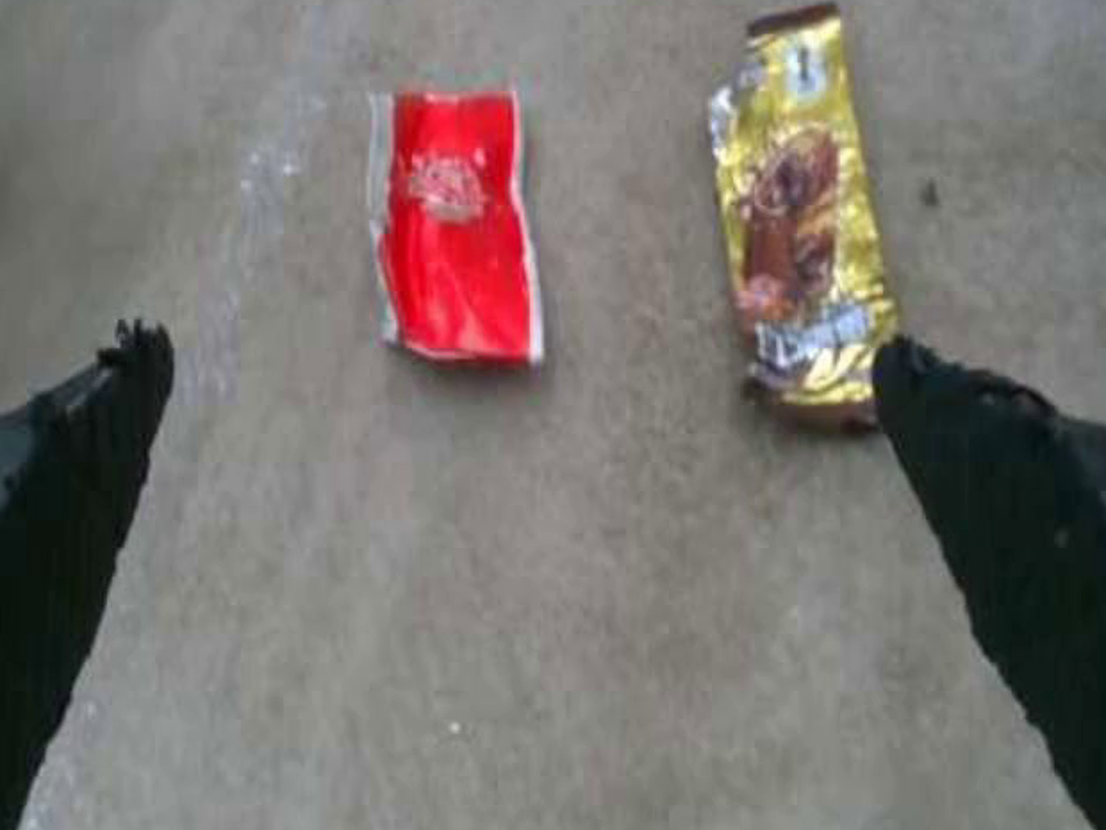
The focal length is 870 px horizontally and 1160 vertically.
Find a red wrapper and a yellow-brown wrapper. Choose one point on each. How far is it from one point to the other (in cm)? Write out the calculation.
Red wrapper: pixel (459, 225), depth ≈ 46.2 cm
Yellow-brown wrapper: pixel (798, 220), depth ≈ 44.4 cm
Offset in the image plane ≈ 17.3 cm
Depth offset = 46.2 − 44.4 = 1.8 cm
Total distance = √(offset in the image plane² + depth offset²) = √(17.3² + 1.8²) = 17.4 cm
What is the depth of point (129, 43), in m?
0.706
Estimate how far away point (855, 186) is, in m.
0.439
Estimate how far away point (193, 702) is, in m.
0.413
